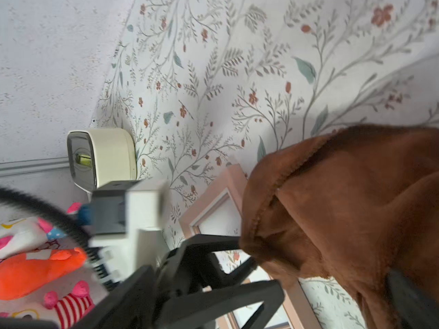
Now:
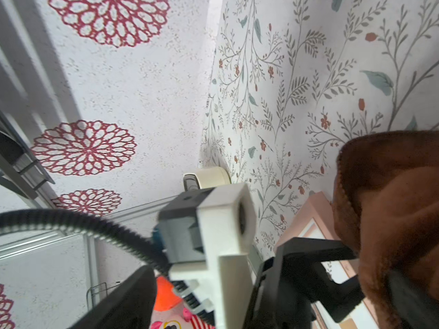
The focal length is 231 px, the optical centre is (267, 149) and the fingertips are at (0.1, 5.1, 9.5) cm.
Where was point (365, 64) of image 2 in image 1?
[297, 52]
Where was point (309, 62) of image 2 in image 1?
[247, 36]
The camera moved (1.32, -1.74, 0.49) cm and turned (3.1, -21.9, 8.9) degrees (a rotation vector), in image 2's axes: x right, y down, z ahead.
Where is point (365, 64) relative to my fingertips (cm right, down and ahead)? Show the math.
Same point in image 1: (297, 52)
Lens distortion: small, but non-square pixels can throw off triangulation
Estimated depth ≈ 19.2 cm
Right of the camera ≈ 8.1 cm
Down from the camera ≈ -6.6 cm
From the fingertips = (right, down, depth) - fingertips = (8.1, -6.6, 19.2) - (0.1, 5.1, 9.5) = (8.0, -11.7, 9.7) cm
Would the fingertips close on that exact spot? no
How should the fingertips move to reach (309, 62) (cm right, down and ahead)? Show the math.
Same point in image 1: (247, 36)
Lens distortion: small, but non-square pixels can throw off triangulation
Estimated depth ≈ 24.7 cm
Right of the camera ≈ 4.4 cm
Down from the camera ≈ -8.7 cm
From the fingertips = (right, down, depth) - fingertips = (4.4, -8.7, 24.7) - (0.1, 5.1, 9.5) = (4.3, -13.8, 15.2) cm
Would the fingertips close on that exact spot? no
